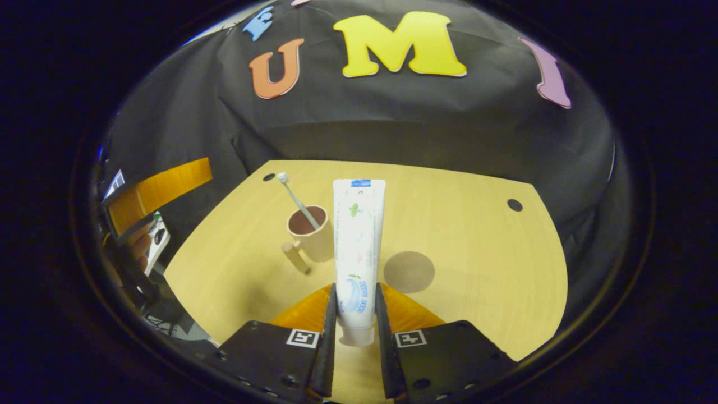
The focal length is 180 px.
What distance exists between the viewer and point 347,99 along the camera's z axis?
47.5 cm

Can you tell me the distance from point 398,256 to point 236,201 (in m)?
0.608

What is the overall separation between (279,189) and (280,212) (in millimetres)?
144

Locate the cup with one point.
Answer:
[311,233]

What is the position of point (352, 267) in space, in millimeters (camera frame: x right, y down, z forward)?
(-8, 39, 115)

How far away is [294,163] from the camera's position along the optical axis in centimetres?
73.7

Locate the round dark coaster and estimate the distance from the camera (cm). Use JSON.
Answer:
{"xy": [409, 271], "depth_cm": 32.3}

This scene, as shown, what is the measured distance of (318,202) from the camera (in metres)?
0.510

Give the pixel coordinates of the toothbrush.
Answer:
(295, 197)

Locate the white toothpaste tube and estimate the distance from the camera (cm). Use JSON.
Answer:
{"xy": [359, 235], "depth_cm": 11.3}

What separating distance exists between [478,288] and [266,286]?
0.423m

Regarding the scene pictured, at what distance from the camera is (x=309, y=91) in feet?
1.602

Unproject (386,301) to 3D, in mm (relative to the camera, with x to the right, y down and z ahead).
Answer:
(14, 66, 111)

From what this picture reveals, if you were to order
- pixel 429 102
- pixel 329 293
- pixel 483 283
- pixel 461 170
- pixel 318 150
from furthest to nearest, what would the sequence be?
1. pixel 318 150
2. pixel 461 170
3. pixel 429 102
4. pixel 483 283
5. pixel 329 293

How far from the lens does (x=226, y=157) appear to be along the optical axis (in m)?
0.795

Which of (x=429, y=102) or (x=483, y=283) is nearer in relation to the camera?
(x=483, y=283)

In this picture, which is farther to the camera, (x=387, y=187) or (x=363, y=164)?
(x=363, y=164)

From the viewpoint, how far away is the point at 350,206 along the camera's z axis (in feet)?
0.365

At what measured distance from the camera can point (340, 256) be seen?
0.116 meters

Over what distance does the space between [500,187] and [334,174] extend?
0.577 m

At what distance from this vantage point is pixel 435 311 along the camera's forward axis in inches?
10.02
